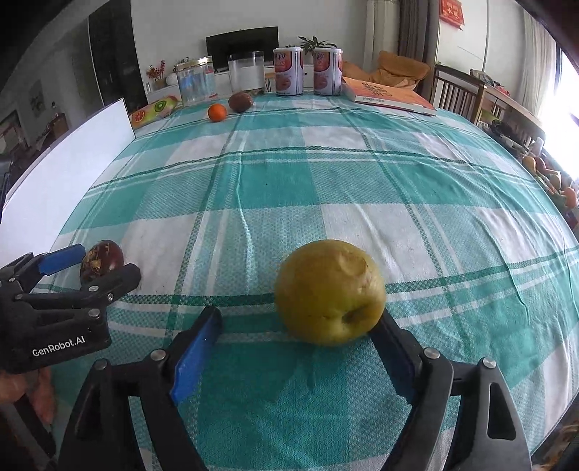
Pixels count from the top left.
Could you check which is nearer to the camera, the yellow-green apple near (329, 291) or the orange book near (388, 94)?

yellow-green apple

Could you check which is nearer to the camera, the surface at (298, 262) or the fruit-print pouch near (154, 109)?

surface at (298, 262)

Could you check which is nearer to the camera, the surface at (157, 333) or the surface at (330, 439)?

surface at (330, 439)

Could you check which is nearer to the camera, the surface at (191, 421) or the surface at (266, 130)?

surface at (191, 421)

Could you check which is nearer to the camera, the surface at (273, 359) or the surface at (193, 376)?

surface at (193, 376)

